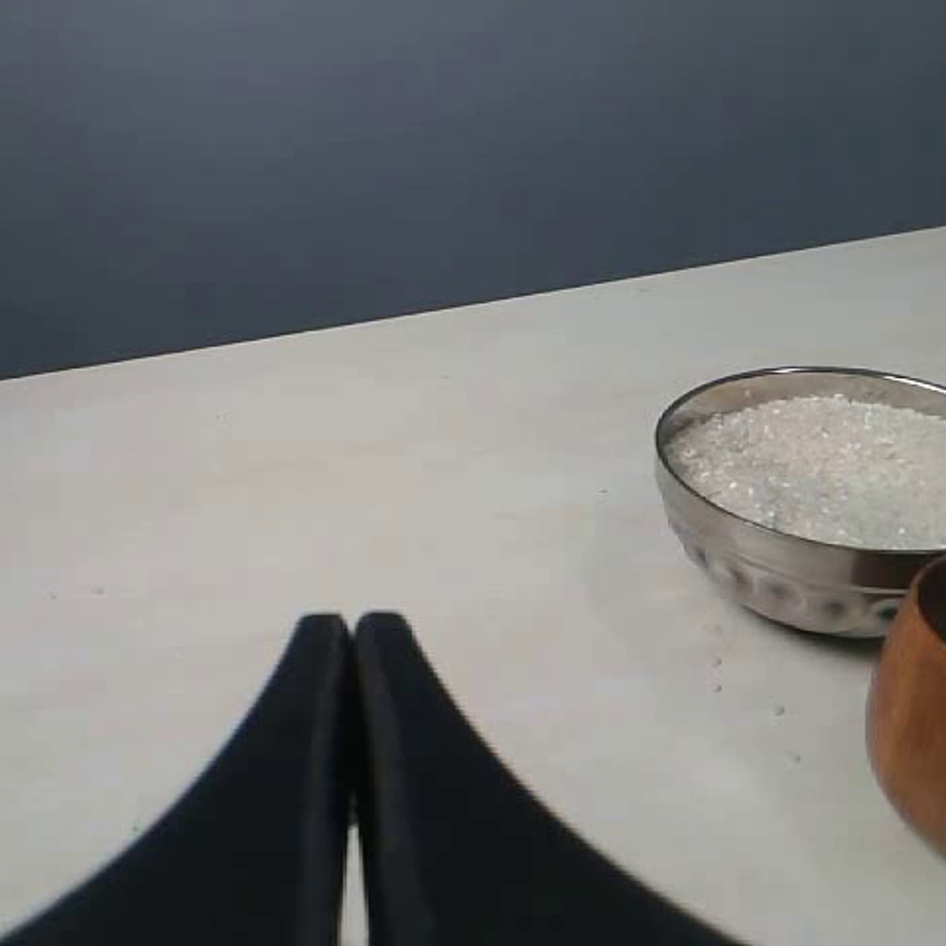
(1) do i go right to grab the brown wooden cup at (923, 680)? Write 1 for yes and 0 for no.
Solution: 1
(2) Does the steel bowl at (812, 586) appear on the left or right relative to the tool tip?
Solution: Right
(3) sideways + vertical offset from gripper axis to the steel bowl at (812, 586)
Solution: Right by 16.1 cm, then down by 9.7 cm
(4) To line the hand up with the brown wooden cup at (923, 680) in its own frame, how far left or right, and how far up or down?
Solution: Right by 16.0 cm, then down by 8.8 cm
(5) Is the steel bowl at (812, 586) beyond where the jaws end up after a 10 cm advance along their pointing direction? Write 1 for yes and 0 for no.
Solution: 1
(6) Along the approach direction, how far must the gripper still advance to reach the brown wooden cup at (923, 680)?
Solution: 12.9 cm
